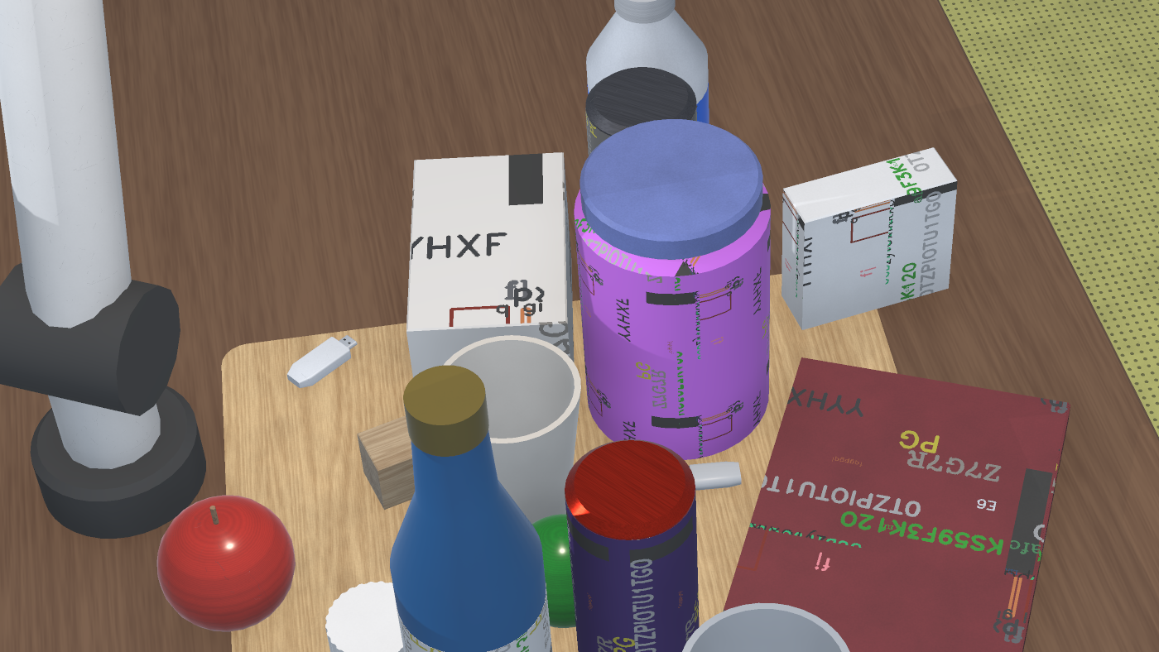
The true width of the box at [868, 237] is 8.8 cm.
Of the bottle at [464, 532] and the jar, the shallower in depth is the bottle.
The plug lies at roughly 118.6 cm from the camera.
